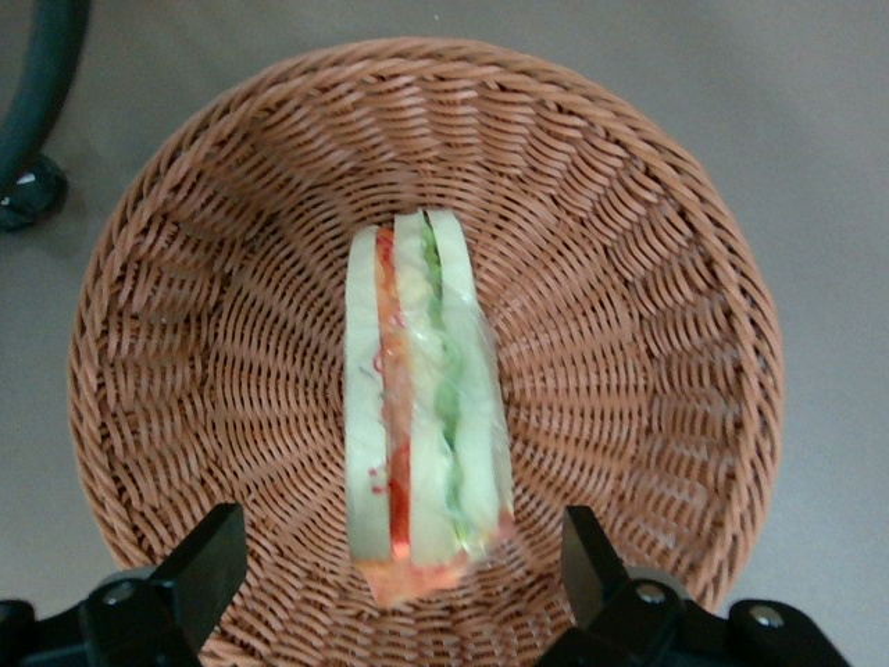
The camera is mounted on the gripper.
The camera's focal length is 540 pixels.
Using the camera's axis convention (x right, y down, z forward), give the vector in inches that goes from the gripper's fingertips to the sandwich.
(0.1, -1.3, 0.0)

